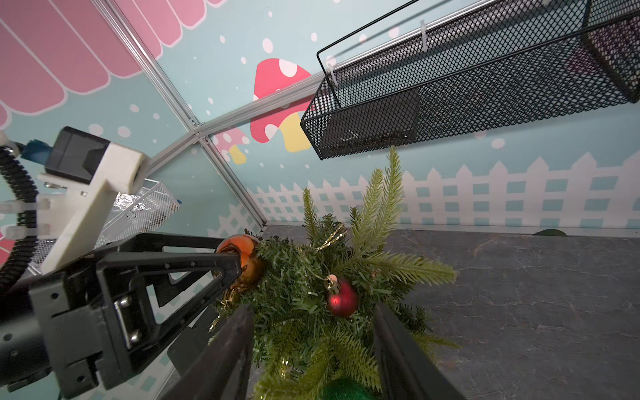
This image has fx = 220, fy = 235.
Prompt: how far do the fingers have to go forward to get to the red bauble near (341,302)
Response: 6.0 cm

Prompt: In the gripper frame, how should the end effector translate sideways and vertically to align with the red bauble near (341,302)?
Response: right: 1.9 cm / down: 6.1 cm

